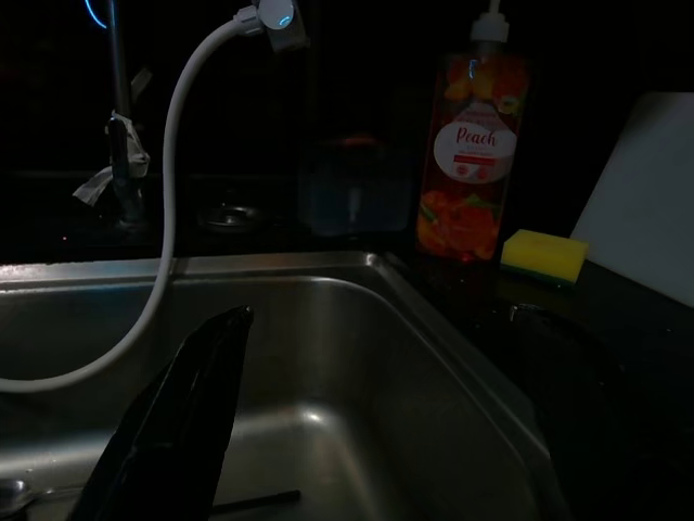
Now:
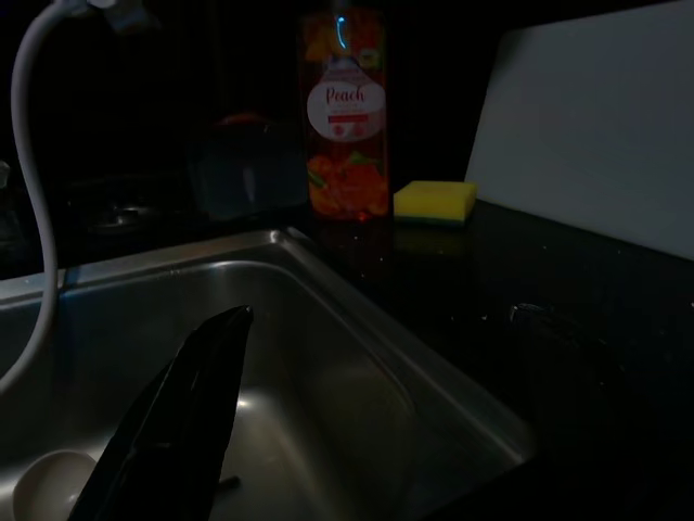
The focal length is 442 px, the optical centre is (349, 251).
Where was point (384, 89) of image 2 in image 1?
[516, 138]
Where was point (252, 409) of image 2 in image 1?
[320, 426]
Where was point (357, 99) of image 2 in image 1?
[488, 143]
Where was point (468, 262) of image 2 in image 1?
[583, 331]
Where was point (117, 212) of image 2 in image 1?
[226, 210]
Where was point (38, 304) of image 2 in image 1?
[150, 287]
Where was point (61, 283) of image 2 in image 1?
[171, 271]
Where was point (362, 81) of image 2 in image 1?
[497, 127]
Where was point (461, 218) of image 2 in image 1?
[571, 279]
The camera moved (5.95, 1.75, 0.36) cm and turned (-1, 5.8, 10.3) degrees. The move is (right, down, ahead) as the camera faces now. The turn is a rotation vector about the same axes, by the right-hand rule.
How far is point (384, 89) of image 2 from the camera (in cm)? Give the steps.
Match in image 1: (516, 138)
Lens distortion: small
With the camera's turn undone = (516, 138) rotated by (1, -5.8, -10.3) degrees = (445, 110)
Shift in x = 445 - 384 = 61 px
Pixels from centre = 445 - 349 = 96 px
Depth = (focal length × move right - pixels from centre × move ahead) / shift = (442 × 5.95 - 96 × 0.36) / 61 = (2629.9 - 34.56) / 61 = 2595.34 / 61 = 42.5 cm
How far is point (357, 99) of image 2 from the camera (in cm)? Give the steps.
Match in image 1: (488, 143)
Lens distortion: small
With the camera's turn undone = (488, 143) rotated by (1, -5.8, -10.3) degrees = (419, 119)
Shift in x = 419 - 357 = 62 px
Pixels from centre = 419 - 349 = 70 px
Depth = (focal length × move right - pixels from centre × move ahead) / shift = (442 × 5.95 - 70 × 0.36) / 62 = (2629.9 - 25.2) / 62 = 2604.7 / 62 = 42.0 cm
